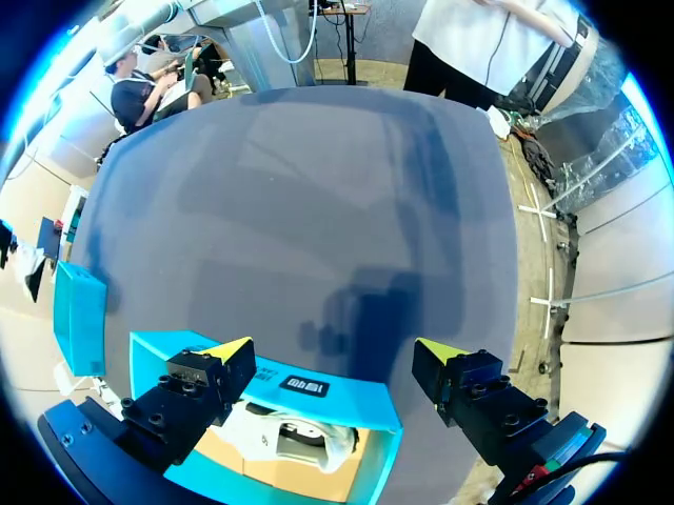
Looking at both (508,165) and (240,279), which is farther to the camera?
(508,165)

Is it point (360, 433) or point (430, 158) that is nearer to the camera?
point (360, 433)

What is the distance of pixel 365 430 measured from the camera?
26.9 centimetres

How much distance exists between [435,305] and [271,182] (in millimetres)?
362

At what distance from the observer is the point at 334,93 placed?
45.2cm

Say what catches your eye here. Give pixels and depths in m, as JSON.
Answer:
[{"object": "shoe", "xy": [295, 438], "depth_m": 0.236}]

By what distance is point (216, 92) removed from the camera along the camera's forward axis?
1.660 metres

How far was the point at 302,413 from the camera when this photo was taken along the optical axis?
172 mm

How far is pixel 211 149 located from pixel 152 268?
0.321 metres

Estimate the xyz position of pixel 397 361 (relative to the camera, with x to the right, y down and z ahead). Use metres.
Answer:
(0.094, 0.157, 0.301)

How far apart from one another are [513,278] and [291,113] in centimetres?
59.2

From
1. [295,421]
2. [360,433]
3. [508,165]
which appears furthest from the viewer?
[508,165]

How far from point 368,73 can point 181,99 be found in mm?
1595

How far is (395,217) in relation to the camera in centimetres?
35.6

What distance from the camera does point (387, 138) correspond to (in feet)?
1.308

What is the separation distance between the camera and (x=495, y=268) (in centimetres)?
31.8

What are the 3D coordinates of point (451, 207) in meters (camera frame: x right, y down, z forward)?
(0.206, -0.088, 0.351)

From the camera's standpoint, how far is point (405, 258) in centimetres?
33.8
